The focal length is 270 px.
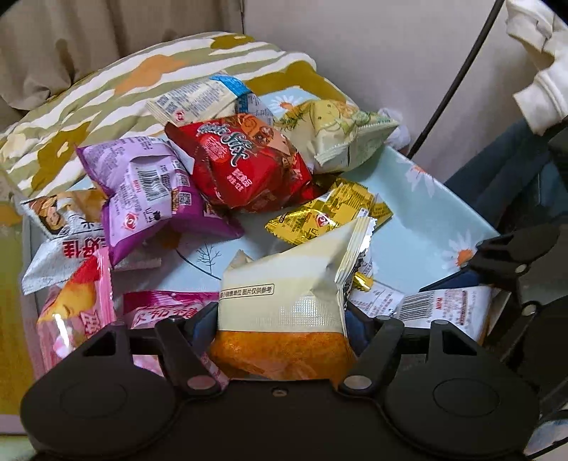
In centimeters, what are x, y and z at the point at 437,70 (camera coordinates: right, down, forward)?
(44.4, -49.5, 52.0)

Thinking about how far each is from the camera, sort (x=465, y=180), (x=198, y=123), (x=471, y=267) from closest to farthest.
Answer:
1. (x=471, y=267)
2. (x=198, y=123)
3. (x=465, y=180)

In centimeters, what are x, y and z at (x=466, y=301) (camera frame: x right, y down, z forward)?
(11.4, 3.4, 13.0)

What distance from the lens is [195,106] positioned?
21.7cm

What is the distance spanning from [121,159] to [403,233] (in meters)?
0.25

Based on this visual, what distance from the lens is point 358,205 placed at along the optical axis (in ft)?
0.62

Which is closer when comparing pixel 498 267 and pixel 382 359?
pixel 382 359

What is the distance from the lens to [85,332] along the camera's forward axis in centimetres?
12.0

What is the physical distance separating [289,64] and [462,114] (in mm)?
526

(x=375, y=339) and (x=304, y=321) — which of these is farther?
(x=304, y=321)

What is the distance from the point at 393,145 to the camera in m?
0.75

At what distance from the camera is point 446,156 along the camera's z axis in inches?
26.21

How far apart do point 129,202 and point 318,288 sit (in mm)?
133

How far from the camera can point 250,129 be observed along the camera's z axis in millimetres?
187

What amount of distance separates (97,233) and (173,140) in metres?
0.10

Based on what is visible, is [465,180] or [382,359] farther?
[465,180]

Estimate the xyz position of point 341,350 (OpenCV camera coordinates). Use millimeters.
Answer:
(27, 45, 107)

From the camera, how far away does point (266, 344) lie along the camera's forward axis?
0.360 ft

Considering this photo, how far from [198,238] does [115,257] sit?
0.277 feet

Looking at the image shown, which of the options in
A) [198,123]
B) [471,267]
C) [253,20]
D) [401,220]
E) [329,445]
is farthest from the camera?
[253,20]

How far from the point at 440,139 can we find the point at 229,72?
2.244 feet

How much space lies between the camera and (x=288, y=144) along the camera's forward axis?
0.654ft

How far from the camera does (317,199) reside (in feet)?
0.64
